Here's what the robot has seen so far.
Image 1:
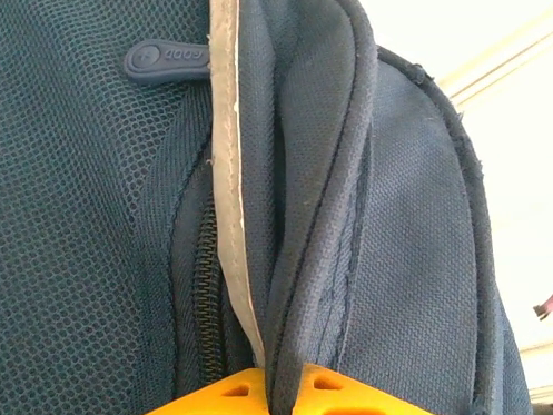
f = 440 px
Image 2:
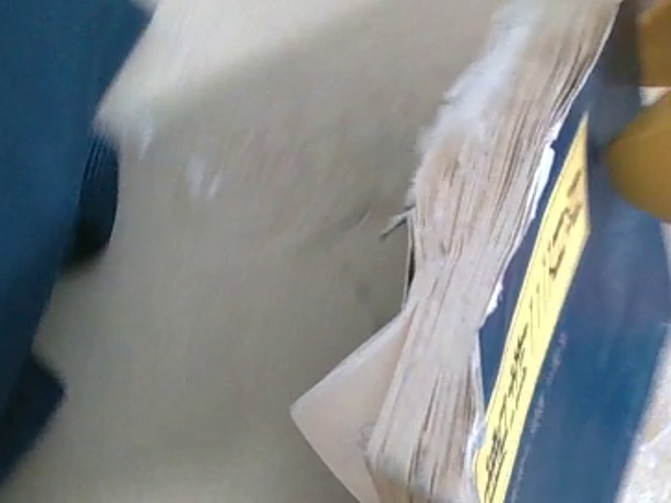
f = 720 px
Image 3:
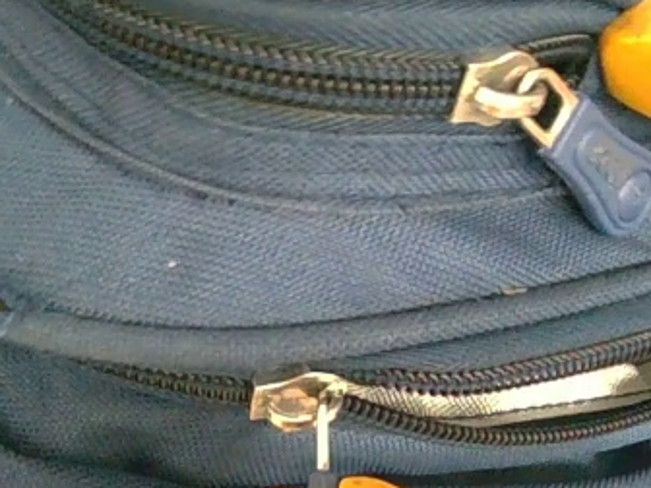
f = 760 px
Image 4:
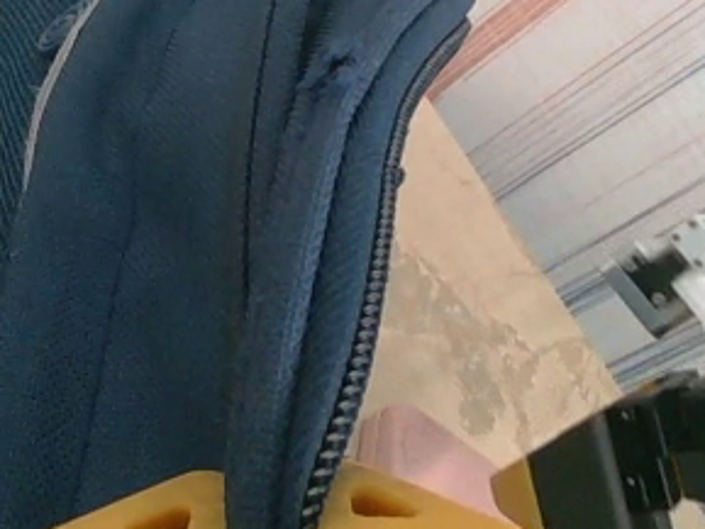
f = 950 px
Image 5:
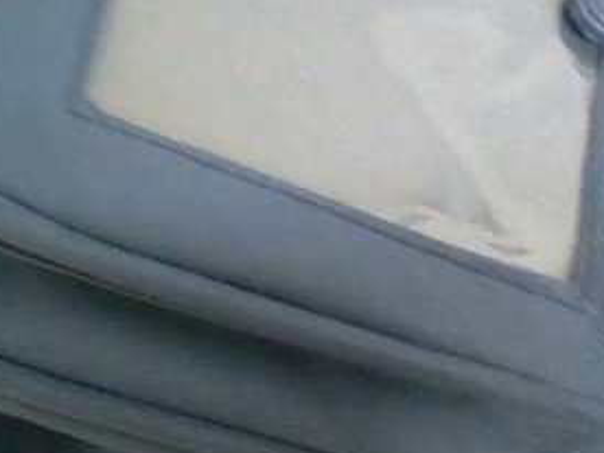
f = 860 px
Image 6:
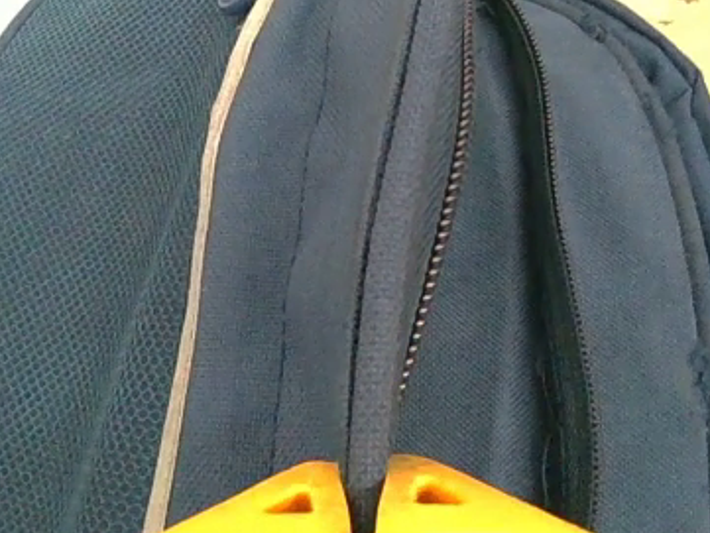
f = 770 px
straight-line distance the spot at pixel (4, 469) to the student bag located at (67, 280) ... 3.9 centimetres
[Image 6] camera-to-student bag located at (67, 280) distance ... 16.2 centimetres
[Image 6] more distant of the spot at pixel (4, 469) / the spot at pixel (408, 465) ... The spot at pixel (4, 469)
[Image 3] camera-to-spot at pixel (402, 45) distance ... 9.0 centimetres
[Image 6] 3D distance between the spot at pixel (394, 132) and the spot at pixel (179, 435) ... 6.7 centimetres
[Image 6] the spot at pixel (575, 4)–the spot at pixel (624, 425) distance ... 11.6 centimetres
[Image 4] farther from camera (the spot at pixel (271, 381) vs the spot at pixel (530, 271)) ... The spot at pixel (530, 271)
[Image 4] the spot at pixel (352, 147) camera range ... 8.6 centimetres
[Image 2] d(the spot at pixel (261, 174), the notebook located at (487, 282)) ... 13.4 centimetres
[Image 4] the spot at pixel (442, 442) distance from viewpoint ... 52.4 centimetres
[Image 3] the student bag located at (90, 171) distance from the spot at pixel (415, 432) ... 5.8 centimetres
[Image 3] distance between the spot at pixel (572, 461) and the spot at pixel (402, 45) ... 7.6 centimetres
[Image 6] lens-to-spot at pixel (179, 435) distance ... 13.5 centimetres
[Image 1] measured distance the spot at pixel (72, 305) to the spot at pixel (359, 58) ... 9.4 centimetres
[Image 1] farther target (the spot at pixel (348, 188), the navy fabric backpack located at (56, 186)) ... The navy fabric backpack located at (56, 186)
